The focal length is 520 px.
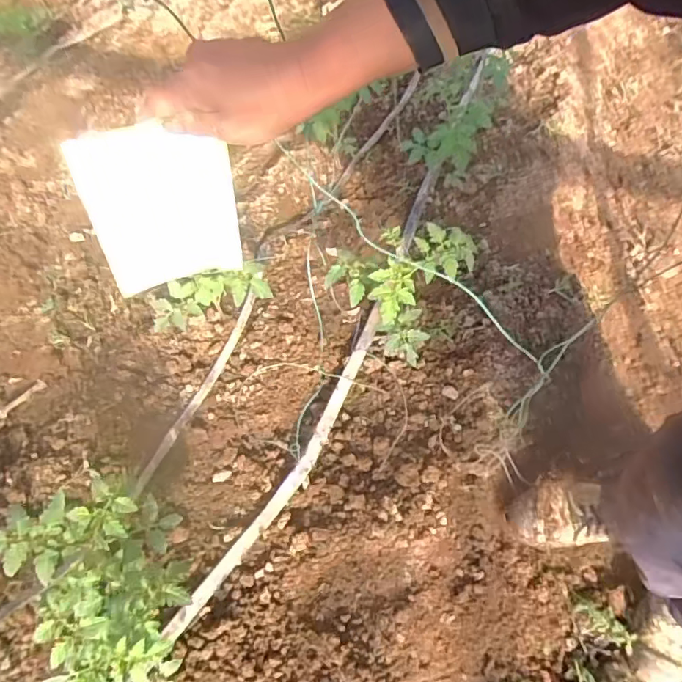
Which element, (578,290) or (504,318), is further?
(578,290)

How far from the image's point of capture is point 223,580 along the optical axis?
80.4 cm

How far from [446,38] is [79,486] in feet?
2.953

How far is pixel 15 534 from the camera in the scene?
2.190ft

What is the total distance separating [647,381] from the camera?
107.8cm

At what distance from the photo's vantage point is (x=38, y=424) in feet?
3.494

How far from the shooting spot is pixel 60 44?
224.2 cm

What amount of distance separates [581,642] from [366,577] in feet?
1.144

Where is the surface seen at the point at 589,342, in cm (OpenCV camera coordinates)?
(53.9, 0.2, 112.3)

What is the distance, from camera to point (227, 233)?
1.570 ft

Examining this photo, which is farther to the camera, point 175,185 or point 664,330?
point 664,330

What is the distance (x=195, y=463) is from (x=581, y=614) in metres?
0.684

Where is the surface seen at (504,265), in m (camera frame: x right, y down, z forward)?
(0.358, -0.164, 1.129)

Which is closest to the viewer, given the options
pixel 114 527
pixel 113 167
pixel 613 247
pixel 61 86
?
pixel 113 167

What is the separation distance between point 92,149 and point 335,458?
652 mm

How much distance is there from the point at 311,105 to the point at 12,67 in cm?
248.2

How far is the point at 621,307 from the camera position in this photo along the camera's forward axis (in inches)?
47.31

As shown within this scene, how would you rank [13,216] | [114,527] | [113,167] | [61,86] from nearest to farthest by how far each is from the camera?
[113,167], [114,527], [13,216], [61,86]

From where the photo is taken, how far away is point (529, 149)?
4.521 ft

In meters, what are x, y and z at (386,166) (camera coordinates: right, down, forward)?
(0.126, -0.479, 1.424)

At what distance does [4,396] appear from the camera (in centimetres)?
116.6

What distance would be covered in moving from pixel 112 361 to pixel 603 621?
1.011 meters

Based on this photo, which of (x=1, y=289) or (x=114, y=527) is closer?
(x=114, y=527)
